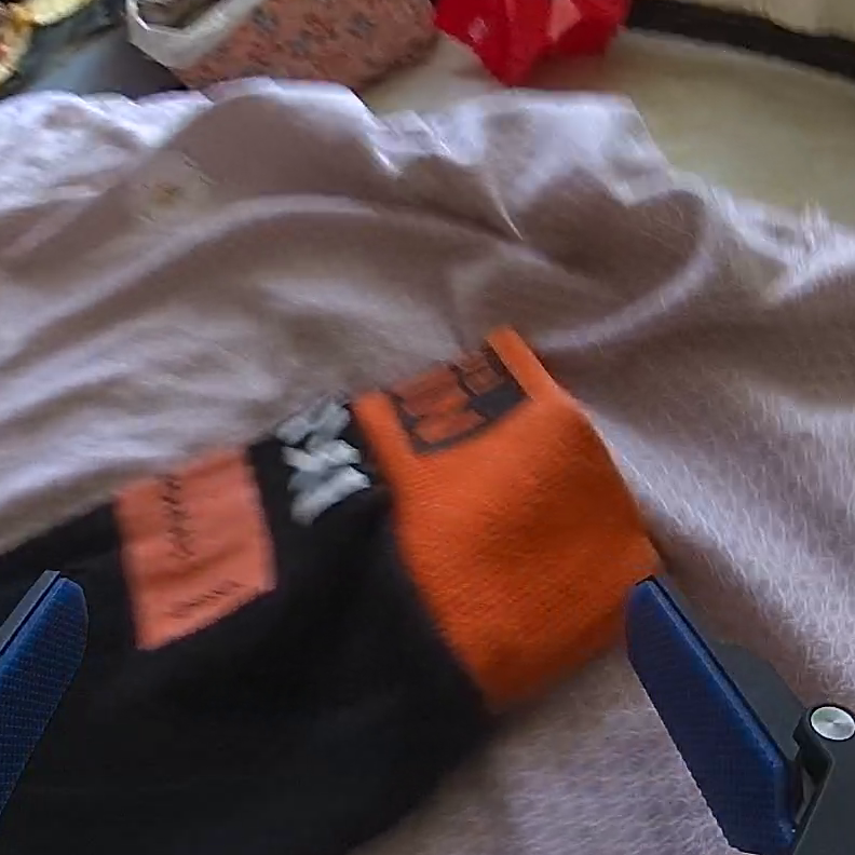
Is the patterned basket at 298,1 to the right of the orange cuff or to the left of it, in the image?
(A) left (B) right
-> (A) left
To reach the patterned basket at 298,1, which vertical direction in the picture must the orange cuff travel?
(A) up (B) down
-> (A) up
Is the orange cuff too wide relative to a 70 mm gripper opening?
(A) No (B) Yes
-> (A) No
